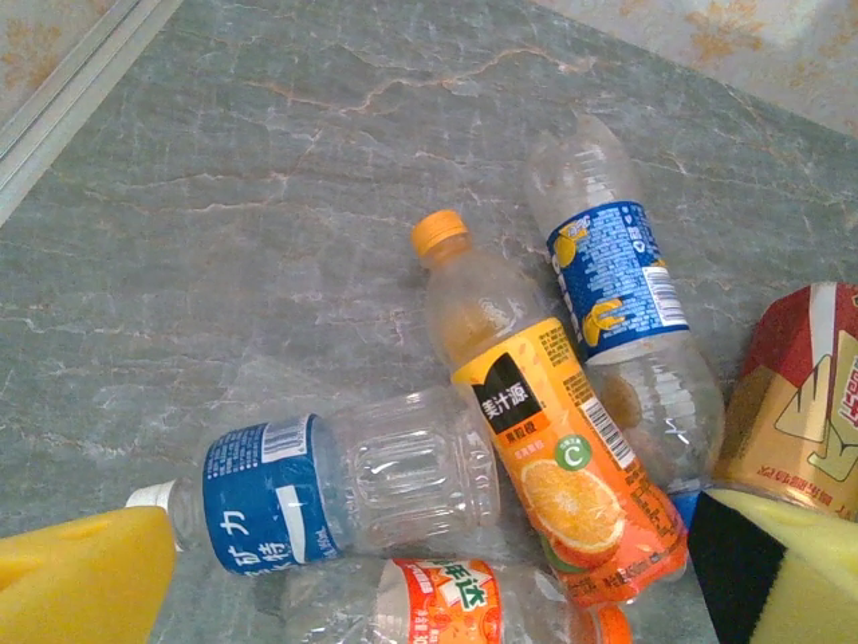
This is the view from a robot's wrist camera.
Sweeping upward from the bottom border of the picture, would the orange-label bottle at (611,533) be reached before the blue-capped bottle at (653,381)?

yes

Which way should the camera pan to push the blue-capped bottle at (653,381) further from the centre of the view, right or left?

left

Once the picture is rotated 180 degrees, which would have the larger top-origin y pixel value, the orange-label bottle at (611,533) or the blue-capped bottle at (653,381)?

the blue-capped bottle

